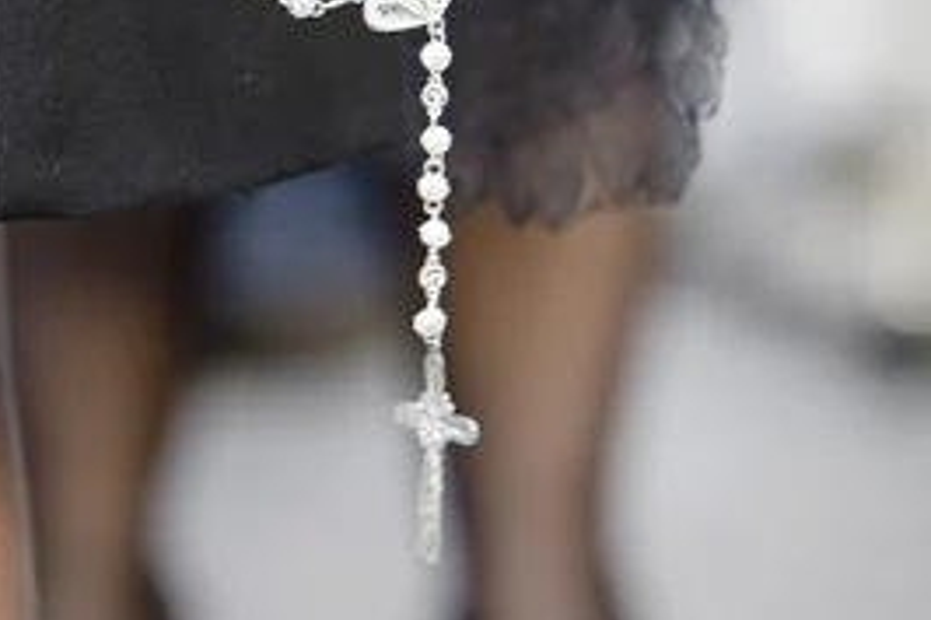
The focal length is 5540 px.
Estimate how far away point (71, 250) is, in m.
1.670
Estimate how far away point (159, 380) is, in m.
1.686
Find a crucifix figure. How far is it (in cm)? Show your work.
Pixel: (435, 446)
Endpoints: (432, 562), (435, 352)
Apparent size = √((435 − 432)² + (562 − 352)²) = 210 px
Actual size ≈ 4.6 cm
Depth = focal length × actual size / apparent size = 5540 × 4.6 / 210 = 121.4 cm
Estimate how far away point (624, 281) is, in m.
1.635
